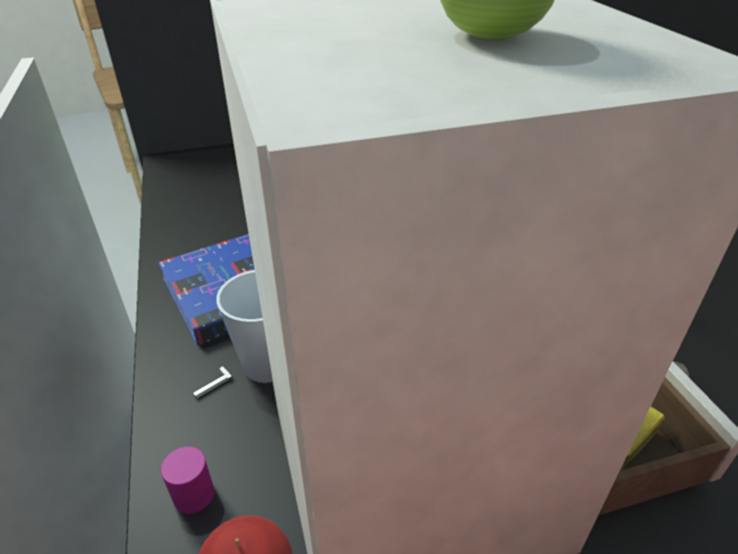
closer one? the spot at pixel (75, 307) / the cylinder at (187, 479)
the cylinder at (187, 479)

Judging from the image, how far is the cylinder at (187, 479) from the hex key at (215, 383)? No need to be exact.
163 mm

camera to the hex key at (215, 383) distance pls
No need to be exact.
671 mm

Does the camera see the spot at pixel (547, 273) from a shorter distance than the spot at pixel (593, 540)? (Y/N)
Y

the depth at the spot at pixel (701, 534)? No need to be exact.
532 mm

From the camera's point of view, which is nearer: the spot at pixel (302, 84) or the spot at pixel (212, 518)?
the spot at pixel (302, 84)

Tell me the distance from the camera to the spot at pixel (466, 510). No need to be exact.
402 mm

